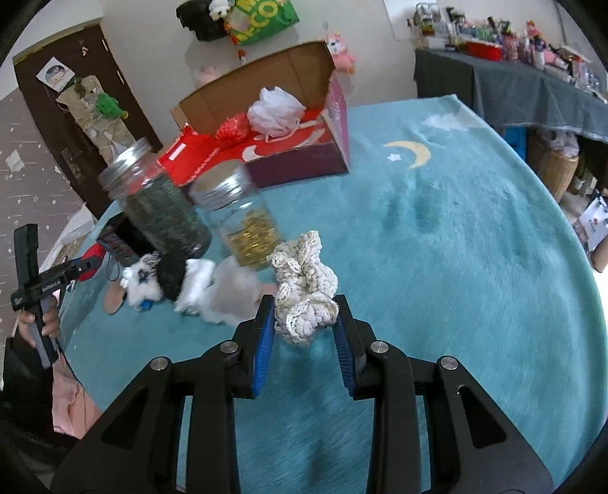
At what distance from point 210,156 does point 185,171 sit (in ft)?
0.203

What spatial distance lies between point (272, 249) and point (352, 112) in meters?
0.313

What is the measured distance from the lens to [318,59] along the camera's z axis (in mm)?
324

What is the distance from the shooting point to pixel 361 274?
0.148 meters

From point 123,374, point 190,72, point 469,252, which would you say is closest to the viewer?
point 469,252

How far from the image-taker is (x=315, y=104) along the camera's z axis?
39.6cm

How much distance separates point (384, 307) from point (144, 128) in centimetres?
193.6

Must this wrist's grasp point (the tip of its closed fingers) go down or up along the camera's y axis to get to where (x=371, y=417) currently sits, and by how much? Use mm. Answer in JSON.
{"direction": "down", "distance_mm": 50}

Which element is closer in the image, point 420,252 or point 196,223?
point 420,252

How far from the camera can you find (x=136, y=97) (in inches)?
46.63

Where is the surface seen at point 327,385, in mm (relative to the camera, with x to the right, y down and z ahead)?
(14, 76, 108)

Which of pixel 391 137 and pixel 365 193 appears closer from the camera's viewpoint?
pixel 365 193

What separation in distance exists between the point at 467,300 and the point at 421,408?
0.217ft

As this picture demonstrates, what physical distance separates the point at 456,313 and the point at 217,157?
0.430 meters

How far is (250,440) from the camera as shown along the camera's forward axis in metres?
0.095

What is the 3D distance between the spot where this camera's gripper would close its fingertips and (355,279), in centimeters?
4.0

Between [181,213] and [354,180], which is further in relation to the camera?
[354,180]

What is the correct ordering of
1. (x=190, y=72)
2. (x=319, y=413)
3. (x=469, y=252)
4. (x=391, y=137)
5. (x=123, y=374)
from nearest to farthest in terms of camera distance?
1. (x=319, y=413)
2. (x=469, y=252)
3. (x=123, y=374)
4. (x=391, y=137)
5. (x=190, y=72)

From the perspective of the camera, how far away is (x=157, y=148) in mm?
1463

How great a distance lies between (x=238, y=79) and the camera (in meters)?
0.372

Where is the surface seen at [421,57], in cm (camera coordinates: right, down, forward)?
(55.8, -86.5, 72.7)

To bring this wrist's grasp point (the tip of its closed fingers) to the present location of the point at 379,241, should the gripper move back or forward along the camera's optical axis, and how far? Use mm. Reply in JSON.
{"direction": "forward", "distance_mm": 32}

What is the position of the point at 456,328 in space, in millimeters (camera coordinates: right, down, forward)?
(84, 47, 102)

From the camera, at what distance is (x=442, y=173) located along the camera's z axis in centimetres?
18.5

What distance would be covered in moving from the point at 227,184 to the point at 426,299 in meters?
0.137

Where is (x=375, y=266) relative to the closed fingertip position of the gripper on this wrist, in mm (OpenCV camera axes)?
(47, -21, 19)

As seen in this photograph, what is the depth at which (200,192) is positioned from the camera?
13.6 centimetres
